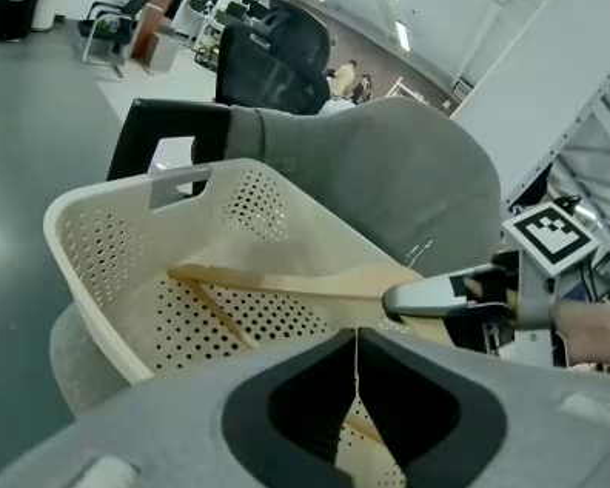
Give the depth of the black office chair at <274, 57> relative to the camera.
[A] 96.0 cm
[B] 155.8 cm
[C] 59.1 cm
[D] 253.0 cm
C
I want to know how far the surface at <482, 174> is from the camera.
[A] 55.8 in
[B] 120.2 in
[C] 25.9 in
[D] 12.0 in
D
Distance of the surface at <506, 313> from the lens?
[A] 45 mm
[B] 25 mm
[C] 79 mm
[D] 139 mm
D
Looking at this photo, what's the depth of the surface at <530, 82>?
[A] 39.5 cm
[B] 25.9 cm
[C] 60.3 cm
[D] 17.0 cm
B
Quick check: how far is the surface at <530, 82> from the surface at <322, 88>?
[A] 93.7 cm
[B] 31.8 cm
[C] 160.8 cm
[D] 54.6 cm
D
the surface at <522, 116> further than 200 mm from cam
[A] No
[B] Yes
B
